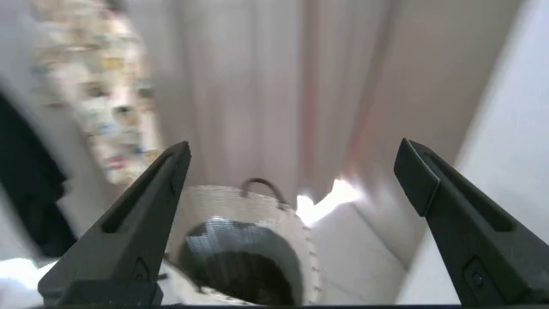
Q1. nearer the camera? point <262, 276> or point <364, 269>
Answer in a sentence.
A1. Measured from the camera, the closer of point <262, 276> and point <364, 269> is point <262, 276>.

Q2. Depth of point <302, 40> from the viewer? Answer in a sentence.
A2. The distance between the lens and point <302, 40> is 99.1 centimetres.

Q3. I want to know how far point <316, 182> is from the camera. Answer in a sentence.
A3. The distance between the camera and point <316, 182> comes out to 145.0 centimetres.

Q4. Tell me the distance between point <302, 40> and point <262, 276>. Answer in a sentence.
A4. distance from point <302, 40> to point <262, 276> is roughly 85.3 centimetres

Q5. Could you estimate how far point <376, 55> is from the camera? Answer in a sentence.
A5. Point <376, 55> has a depth from the camera of 120.5 centimetres.

Q6. How far does point <377, 100> lie from the point of view of this shot? Answer in a sentence.
A6. The distance between the lens and point <377, 100> is 130.0 centimetres.

Q7. What's the range from the camera to point <322, 81>? Answer in a sentence.
A7. Point <322, 81> lies at roughly 113.9 centimetres from the camera.

